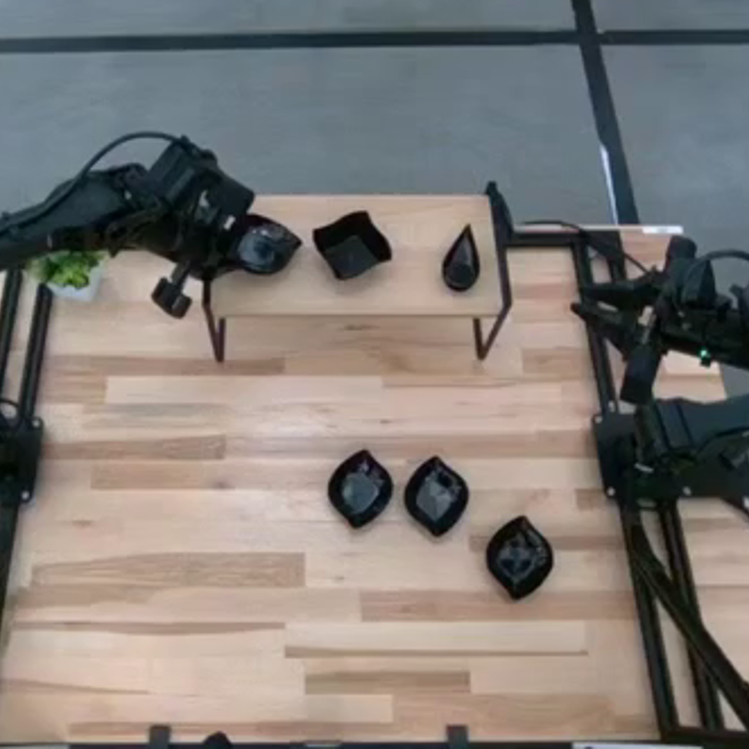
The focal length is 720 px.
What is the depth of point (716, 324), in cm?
68.9
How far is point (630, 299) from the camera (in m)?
0.77
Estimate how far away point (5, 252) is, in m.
0.70
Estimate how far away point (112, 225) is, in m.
0.74
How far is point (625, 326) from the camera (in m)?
0.71
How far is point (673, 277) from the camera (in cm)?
67.4
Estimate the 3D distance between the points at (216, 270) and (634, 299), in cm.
48.7
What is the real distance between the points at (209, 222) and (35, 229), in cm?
23.7
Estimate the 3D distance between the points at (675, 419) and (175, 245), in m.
0.65
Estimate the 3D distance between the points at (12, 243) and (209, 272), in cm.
26.9
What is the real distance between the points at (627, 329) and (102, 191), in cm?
54.7
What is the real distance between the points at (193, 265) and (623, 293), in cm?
49.1
